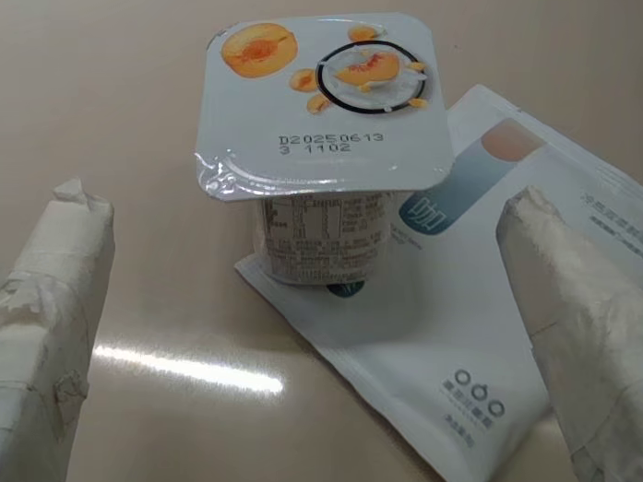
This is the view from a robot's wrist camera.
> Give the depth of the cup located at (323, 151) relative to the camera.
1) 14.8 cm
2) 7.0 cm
1
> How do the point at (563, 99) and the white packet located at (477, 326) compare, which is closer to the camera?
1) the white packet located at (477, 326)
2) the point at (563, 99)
1
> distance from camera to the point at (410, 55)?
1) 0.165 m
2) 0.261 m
1
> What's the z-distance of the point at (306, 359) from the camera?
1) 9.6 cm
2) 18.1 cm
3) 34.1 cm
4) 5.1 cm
2
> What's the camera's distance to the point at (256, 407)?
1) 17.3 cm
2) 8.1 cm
1
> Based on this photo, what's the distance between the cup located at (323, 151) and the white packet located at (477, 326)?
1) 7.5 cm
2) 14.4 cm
1
